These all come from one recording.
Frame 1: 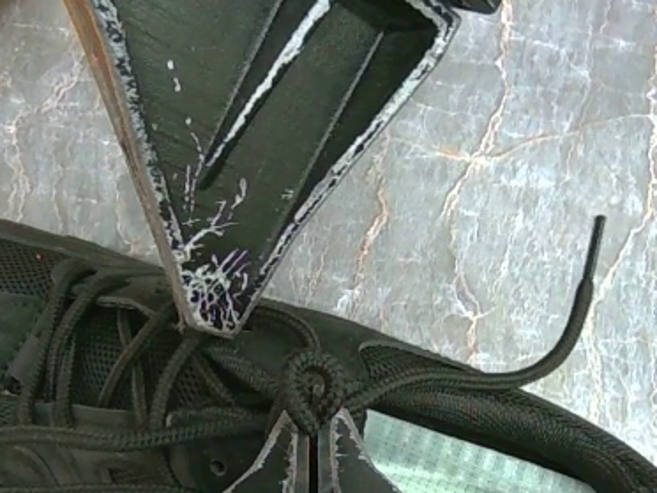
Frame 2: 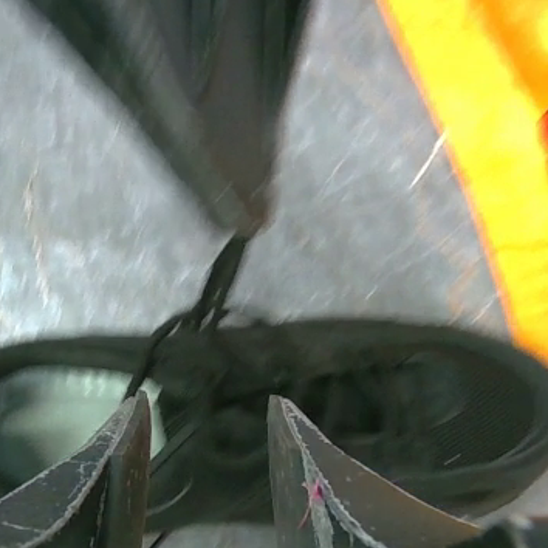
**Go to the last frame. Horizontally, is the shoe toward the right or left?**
right

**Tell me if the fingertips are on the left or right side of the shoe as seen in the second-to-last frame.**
right

